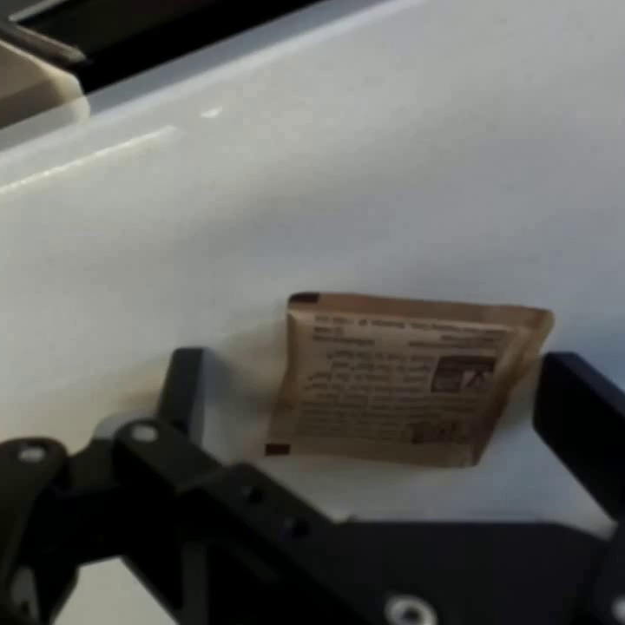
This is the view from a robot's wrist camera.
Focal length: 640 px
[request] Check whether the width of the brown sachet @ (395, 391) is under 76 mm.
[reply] Yes.
